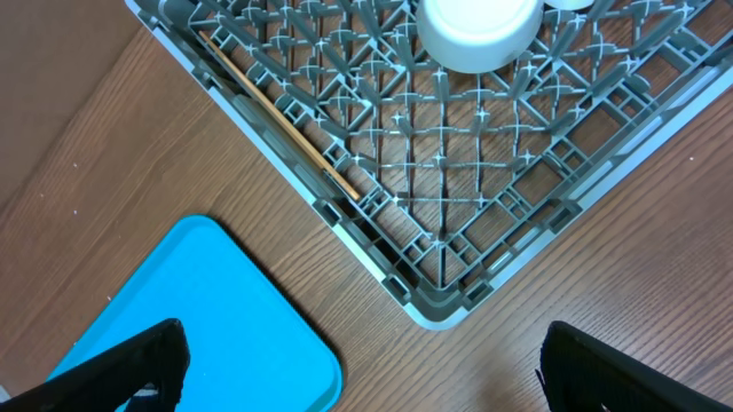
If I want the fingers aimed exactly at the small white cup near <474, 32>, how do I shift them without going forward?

93mm to the right, 74mm up

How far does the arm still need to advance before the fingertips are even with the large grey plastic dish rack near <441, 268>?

about 264mm

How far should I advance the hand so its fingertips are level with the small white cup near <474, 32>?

about 276mm

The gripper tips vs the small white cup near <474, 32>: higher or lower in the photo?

lower

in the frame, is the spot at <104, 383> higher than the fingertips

no

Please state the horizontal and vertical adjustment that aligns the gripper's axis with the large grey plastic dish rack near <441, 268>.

82mm to the right, 157mm down

